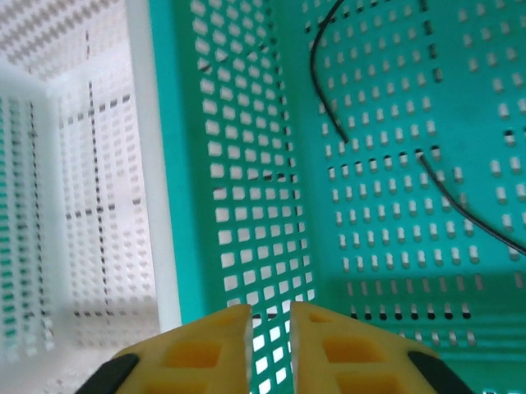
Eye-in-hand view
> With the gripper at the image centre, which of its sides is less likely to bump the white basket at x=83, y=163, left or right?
Right.
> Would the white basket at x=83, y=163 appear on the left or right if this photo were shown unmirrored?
Left.
